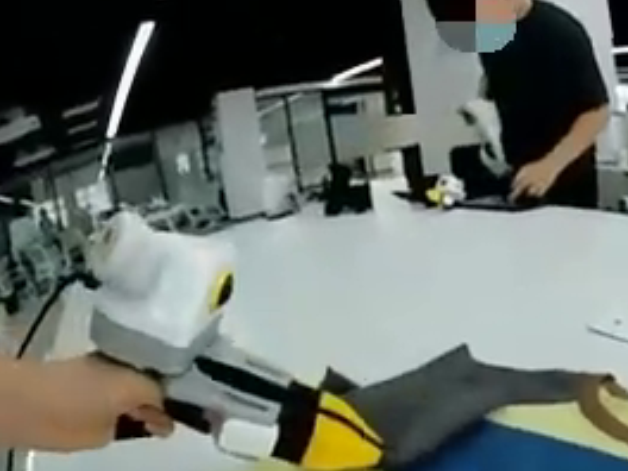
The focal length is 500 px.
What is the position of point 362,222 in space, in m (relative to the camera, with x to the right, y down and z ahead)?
(0.127, -0.035, 1.342)

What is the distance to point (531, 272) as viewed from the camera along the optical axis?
2.215 feet

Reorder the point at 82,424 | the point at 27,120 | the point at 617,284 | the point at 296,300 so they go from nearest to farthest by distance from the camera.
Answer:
the point at 82,424
the point at 617,284
the point at 296,300
the point at 27,120

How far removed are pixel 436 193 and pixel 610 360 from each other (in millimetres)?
969

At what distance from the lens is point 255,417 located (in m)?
0.260

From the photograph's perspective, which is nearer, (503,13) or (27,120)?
(503,13)

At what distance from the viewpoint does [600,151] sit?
2.422 metres

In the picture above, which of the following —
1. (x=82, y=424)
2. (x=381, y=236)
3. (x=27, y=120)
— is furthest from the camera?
(x=27, y=120)

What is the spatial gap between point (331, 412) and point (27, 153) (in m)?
6.054

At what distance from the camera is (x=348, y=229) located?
1267 millimetres

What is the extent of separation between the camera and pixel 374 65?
527.5cm

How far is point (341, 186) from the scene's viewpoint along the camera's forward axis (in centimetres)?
158.3

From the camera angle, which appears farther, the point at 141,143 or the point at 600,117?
the point at 141,143

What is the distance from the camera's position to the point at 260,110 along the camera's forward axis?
552.9 cm

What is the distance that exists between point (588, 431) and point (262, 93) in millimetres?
5545

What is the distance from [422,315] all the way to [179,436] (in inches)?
12.45

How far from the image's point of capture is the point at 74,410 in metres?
0.251

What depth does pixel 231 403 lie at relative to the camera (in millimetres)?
265

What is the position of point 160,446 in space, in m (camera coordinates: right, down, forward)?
(-0.148, 0.181, 0.420)

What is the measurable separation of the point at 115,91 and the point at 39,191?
1376 mm

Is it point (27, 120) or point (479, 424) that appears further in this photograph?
point (27, 120)

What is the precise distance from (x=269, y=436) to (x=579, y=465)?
196 mm

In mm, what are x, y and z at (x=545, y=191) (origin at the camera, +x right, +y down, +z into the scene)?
(582, -138, 1207)
